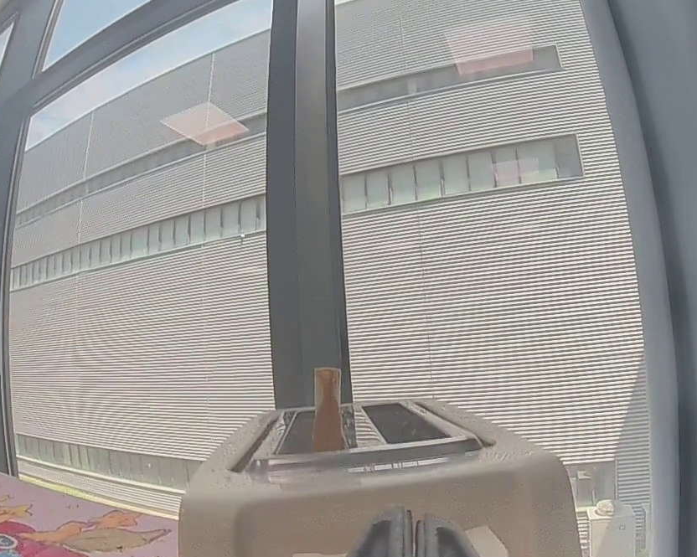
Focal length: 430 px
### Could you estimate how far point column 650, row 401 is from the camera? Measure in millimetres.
426 millimetres

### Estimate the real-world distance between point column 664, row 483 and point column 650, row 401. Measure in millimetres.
103 millimetres

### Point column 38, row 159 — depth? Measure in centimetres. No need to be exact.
147 centimetres

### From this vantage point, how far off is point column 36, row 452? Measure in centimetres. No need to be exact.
131 centimetres

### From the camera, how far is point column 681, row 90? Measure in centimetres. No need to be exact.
41 centimetres

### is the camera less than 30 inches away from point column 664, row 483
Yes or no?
yes

